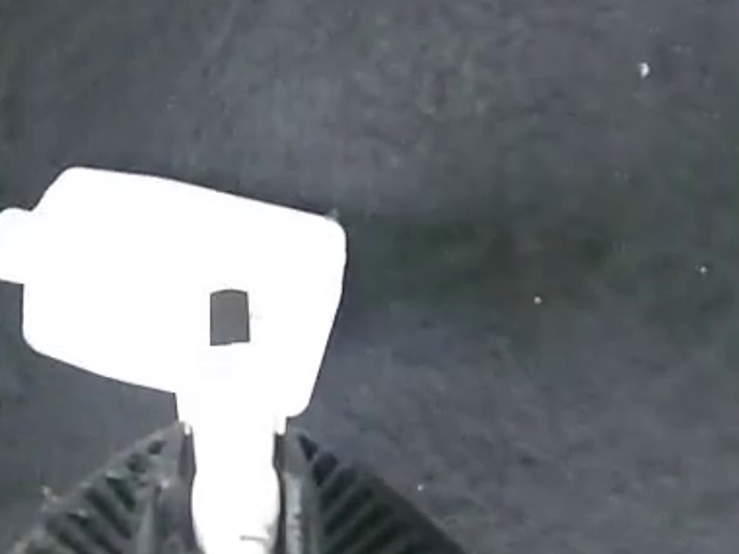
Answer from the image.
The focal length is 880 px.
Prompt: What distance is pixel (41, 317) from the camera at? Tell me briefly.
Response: Judging by eye, pixel (41, 317) is 0.135 meters from the camera.

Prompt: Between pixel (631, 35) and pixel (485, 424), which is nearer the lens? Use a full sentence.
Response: Of pixel (631, 35) and pixel (485, 424), the one nearer the lens is pixel (631, 35).

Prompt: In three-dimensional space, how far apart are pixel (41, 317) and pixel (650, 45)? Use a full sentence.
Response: A straight line from pixel (41, 317) to pixel (650, 45) would be 0.100 meters long.

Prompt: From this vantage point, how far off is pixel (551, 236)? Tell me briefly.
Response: The distance between the lens and pixel (551, 236) is 0.151 meters.

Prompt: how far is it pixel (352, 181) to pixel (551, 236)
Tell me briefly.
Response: The 3D distance between pixel (352, 181) and pixel (551, 236) comes to 0.034 meters.

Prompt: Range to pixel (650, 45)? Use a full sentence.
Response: From the viewpoint of this photo, pixel (650, 45) is 0.135 meters away.

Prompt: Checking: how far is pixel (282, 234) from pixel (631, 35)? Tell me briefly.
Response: The distance separating pixel (282, 234) and pixel (631, 35) is roughly 0.057 meters.

